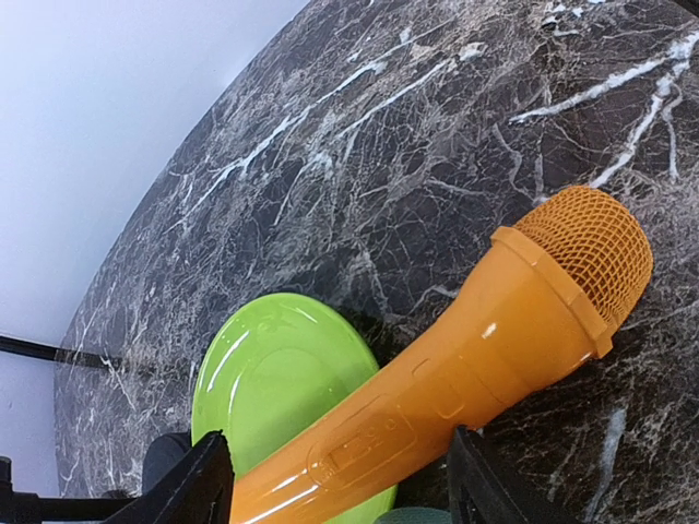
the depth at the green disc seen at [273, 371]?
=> 19.5cm
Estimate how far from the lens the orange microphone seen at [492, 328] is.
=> 9.2cm
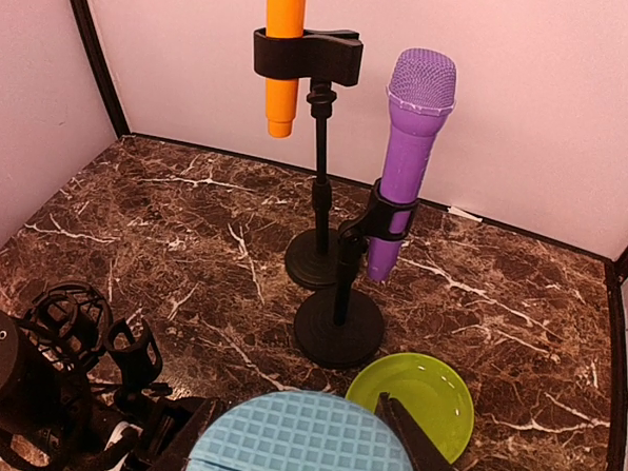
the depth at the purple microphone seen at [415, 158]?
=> 25.6cm
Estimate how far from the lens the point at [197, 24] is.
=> 55.4cm
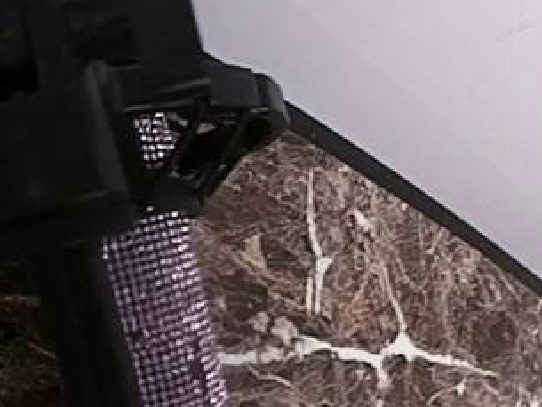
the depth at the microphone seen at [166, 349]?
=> 14.4cm
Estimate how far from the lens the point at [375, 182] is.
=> 33.6cm
